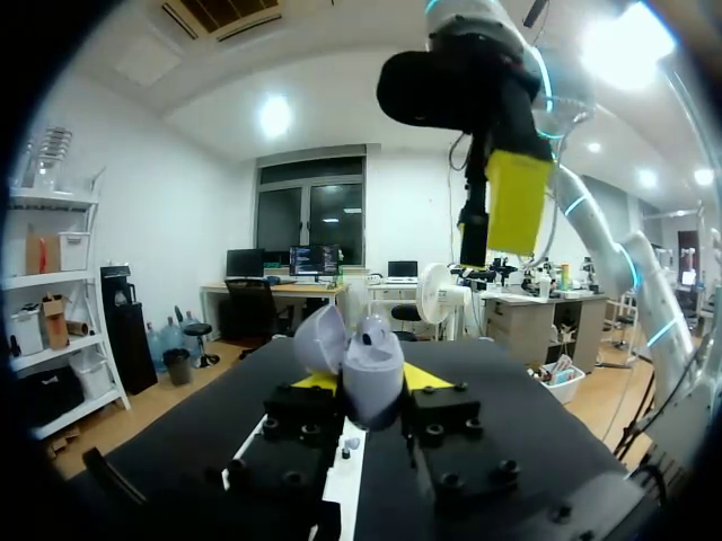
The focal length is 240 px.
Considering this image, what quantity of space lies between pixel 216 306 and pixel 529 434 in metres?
3.162

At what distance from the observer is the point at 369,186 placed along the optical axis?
2.904m

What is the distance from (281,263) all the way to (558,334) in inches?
130.04

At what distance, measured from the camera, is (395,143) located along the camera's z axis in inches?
108.35

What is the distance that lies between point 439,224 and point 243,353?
270.0 centimetres

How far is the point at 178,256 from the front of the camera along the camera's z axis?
1908mm

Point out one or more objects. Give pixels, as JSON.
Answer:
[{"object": "case", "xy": [359, 373]}]

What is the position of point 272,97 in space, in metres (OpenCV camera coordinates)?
(-0.912, -1.645, 1.590)

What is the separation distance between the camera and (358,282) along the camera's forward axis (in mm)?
2850

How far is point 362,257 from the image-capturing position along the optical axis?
3038 millimetres

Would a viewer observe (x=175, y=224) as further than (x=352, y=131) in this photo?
No

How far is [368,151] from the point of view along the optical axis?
287.7 centimetres

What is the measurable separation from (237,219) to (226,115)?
1.549 m

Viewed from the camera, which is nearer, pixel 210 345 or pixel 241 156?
pixel 210 345

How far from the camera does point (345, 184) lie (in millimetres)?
3012

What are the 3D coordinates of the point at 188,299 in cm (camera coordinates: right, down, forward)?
(-202.1, 26.2, 205.7)

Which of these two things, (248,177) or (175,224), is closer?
(175,224)

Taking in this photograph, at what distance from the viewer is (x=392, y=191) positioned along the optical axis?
2.873 metres
